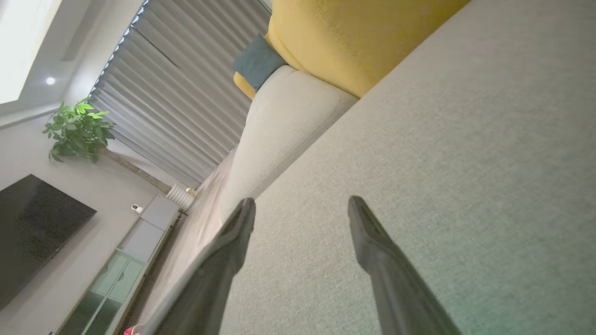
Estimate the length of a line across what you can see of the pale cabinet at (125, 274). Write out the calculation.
Real size ≈ 36.0 cm
Edge pixels: (107, 262), (140, 285)
Apparent size = √((140 - 107)² + (285 - 262)²) = 40 px
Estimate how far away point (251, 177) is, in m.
0.683
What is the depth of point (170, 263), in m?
2.252
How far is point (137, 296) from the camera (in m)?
2.465
